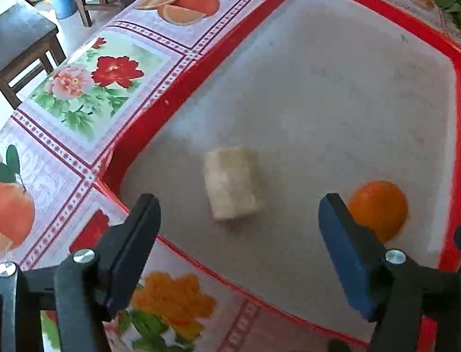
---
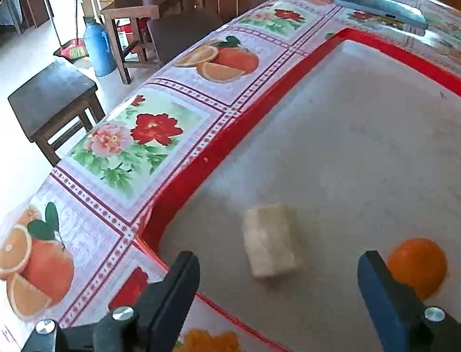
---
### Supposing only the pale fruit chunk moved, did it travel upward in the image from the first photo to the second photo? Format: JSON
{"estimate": "no"}

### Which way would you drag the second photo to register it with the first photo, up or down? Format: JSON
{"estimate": "up"}

